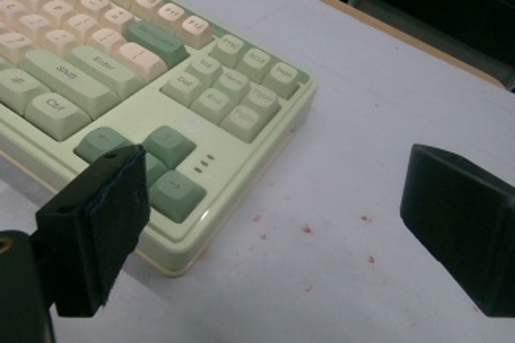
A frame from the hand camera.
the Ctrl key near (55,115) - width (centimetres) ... 2.3
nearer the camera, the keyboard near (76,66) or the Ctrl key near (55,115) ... Ctrl key
